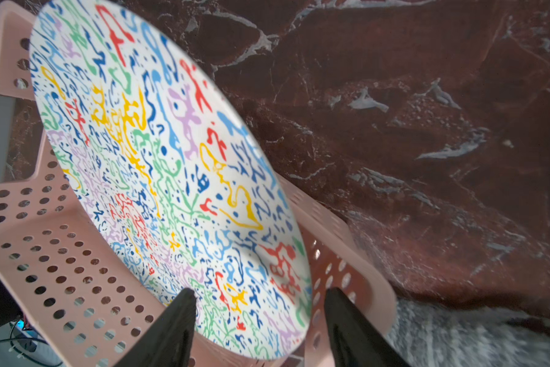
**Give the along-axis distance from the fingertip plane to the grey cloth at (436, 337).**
Close to 1.3 centimetres.

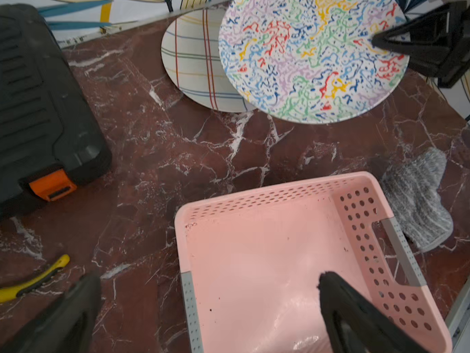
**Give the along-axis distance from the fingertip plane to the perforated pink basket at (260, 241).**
Close to 19.0 centimetres.

